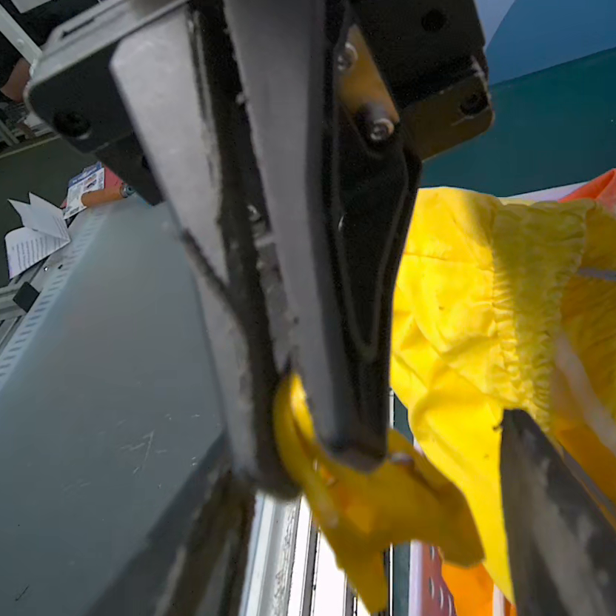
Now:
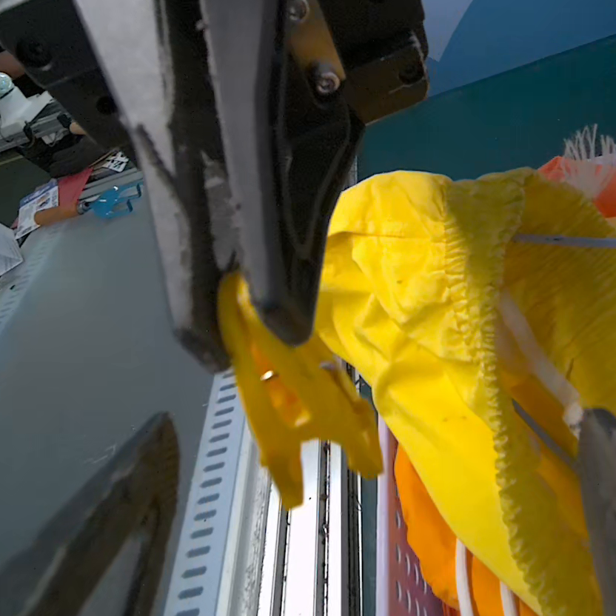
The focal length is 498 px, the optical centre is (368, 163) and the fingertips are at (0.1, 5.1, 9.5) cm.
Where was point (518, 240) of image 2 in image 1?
[575, 276]
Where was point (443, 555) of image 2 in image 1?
[480, 597]
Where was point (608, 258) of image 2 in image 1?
out of view
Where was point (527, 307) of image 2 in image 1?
[582, 348]
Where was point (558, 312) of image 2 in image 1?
out of view
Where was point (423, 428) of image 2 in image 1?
[462, 461]
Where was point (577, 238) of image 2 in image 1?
out of view
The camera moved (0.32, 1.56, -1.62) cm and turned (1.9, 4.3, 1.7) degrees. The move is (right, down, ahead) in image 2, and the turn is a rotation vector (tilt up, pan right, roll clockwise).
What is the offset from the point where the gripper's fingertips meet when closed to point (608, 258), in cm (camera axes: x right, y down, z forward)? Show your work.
Same point in image 1: out of view, so can't triangulate
Estimated depth ≈ 21.9 cm
Right of the camera ≈ 10.6 cm
Down from the camera ≈ 3.9 cm
From the fingertips = (right, down, depth) − fingertips = (10.6, 3.9, 21.9) − (0.1, 5.1, 9.5) = (10.5, -1.2, 12.4) cm
Is that point where the fingertips would close? no
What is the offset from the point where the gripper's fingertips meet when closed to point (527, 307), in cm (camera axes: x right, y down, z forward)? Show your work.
Same point in image 1: (582, 348)
Lens distortion: small
With the camera's turn undone = (582, 348) rotated by (-1.9, -4.3, -1.7) degrees = (547, 355)
Shift in y = 355 − 307 = 48 px
Pixels from centre = 355 − 163 = 192 px
Depth = (focal length × move down − pixels from centre × move ahead) ÷ shift = (498 × 1.56 − 192 × (-1.62)) ÷ 48 = (776.88 − (-311.04)) ÷ 48 = 1087.92 ÷ 48 = 22.7 cm
Right of the camera ≈ 7.2 cm
Down from the camera ≈ 6.1 cm
From the fingertips = (right, down, depth) − fingertips = (7.2, 6.1, 22.7) − (0.1, 5.1, 9.5) = (7.1, 1.0, 13.2) cm
Is that point where the fingertips would close? no
